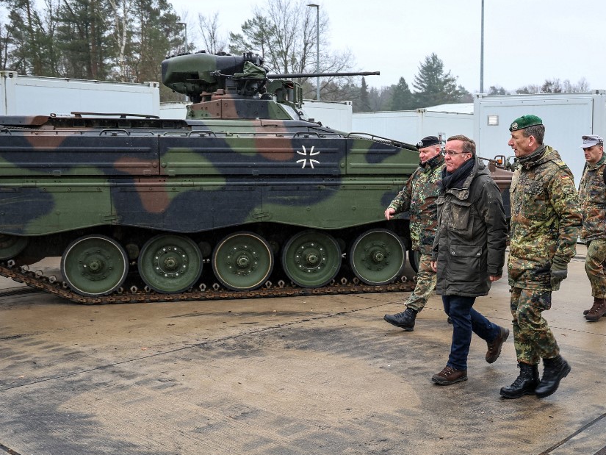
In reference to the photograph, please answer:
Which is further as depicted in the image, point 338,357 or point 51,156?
point 51,156

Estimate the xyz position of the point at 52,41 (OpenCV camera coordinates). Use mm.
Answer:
(-10570, -7843, 31799)

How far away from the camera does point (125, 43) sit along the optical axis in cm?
3182

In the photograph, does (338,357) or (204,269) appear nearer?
(338,357)

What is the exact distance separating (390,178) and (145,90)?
692cm

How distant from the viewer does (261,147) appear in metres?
9.27

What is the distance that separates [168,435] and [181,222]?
4.69 meters

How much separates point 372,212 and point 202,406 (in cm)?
488

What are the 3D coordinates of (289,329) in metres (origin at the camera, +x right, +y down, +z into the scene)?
(-0.14, 1.02, 7.60)

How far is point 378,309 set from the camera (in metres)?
8.63

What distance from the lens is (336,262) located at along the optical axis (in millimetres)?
9817

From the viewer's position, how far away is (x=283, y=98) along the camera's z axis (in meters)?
11.4

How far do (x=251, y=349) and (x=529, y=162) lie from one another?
9.72ft

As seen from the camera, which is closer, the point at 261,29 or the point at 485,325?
the point at 485,325

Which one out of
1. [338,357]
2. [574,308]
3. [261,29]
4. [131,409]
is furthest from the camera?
[261,29]

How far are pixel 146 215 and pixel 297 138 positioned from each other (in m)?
2.07

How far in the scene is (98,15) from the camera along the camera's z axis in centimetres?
3197

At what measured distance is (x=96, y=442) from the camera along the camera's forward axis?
458 cm

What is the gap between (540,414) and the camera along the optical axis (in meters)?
5.09

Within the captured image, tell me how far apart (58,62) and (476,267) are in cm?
3033

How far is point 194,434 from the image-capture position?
15.5 feet

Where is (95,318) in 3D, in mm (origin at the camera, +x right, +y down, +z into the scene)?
(-2260, 990, 8233)

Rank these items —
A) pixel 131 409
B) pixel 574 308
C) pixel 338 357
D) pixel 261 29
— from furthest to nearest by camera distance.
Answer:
pixel 261 29
pixel 574 308
pixel 338 357
pixel 131 409
